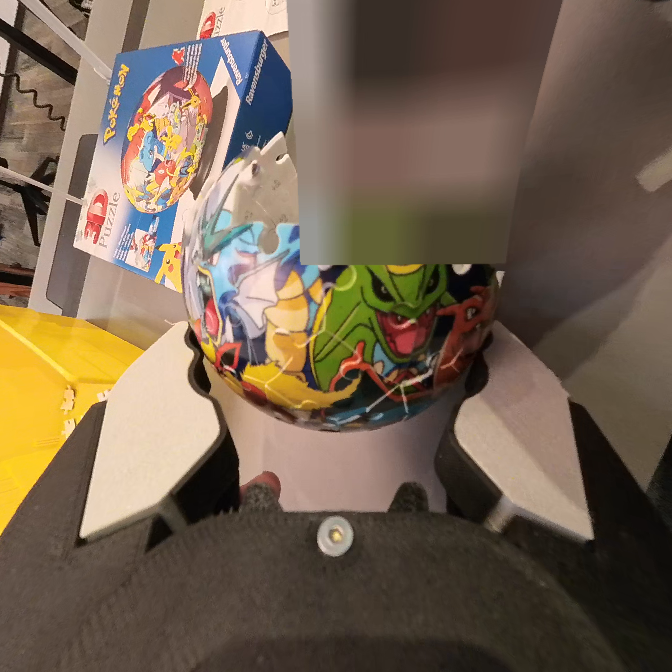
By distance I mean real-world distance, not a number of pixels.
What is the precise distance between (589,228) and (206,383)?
0.626 feet

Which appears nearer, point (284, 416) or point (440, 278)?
point (440, 278)

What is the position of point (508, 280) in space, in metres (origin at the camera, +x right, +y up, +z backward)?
(0.096, 0.031, -0.160)

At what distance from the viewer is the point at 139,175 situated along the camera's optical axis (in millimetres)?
254

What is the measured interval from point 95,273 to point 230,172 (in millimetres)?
427

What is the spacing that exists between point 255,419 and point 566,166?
261 millimetres

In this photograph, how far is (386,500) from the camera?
7.28 inches

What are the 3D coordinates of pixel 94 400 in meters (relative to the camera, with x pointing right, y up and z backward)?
(-0.297, -0.080, -0.362)

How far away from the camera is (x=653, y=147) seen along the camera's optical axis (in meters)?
0.13

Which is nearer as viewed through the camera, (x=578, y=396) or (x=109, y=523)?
(x=109, y=523)

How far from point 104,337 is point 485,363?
0.37 m

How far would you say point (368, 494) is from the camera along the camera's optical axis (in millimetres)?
191

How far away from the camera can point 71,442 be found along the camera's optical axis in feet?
0.23

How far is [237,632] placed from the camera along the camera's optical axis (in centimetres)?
4.0

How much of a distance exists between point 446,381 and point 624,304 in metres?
0.12

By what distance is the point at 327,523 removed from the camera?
51mm

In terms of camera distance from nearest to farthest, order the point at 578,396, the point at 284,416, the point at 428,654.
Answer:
the point at 428,654, the point at 284,416, the point at 578,396

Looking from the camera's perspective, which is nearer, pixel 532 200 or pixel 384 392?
pixel 384 392

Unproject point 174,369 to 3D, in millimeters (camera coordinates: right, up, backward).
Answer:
(-50, -10, -91)

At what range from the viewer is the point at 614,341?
13.7 cm

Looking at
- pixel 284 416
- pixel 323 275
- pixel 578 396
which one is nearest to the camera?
pixel 323 275

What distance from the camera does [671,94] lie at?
132 millimetres

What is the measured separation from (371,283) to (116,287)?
40.9 centimetres
